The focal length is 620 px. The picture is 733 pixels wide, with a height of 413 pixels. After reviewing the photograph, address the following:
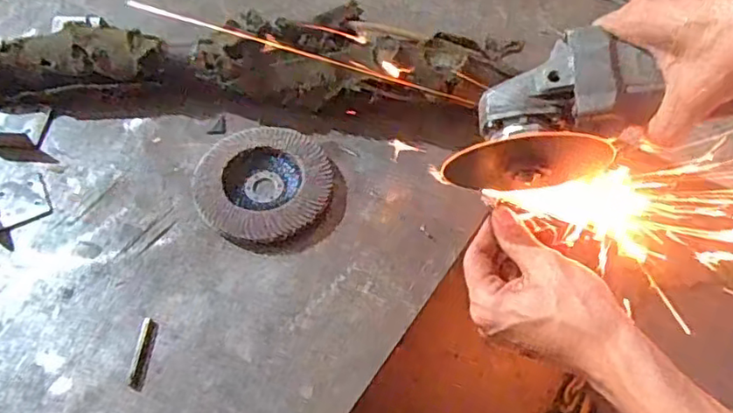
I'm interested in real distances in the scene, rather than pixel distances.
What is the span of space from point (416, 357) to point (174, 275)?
0.834 feet

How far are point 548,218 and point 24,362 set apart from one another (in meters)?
0.366

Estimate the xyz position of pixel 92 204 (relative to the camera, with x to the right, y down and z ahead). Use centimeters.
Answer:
(-19.8, -0.2, 44.8)

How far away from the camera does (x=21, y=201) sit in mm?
445

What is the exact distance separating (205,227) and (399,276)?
0.457ft

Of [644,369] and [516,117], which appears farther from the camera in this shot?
[516,117]

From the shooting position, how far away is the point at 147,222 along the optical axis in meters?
0.440

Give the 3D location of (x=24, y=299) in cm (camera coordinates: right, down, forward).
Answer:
(-22.4, 6.1, 40.7)

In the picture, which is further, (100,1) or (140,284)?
(100,1)

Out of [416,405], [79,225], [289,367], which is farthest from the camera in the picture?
[416,405]

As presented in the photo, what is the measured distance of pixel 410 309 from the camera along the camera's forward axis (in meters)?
0.406

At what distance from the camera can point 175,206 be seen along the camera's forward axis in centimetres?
44.6

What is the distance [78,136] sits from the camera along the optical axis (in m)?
0.479

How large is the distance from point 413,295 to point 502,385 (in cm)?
21.0

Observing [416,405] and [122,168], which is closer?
[122,168]

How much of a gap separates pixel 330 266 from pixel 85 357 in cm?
16.3

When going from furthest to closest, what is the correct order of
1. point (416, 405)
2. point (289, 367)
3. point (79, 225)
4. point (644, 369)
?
point (416, 405) > point (79, 225) > point (289, 367) > point (644, 369)

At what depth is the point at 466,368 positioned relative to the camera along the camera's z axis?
1.886 ft

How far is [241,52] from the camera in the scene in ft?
1.519

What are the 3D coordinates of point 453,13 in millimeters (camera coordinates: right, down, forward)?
(79, -176, 566)

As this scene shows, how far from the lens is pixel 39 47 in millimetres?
474

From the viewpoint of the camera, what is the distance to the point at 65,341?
391mm

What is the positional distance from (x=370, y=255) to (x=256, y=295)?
3.19 inches
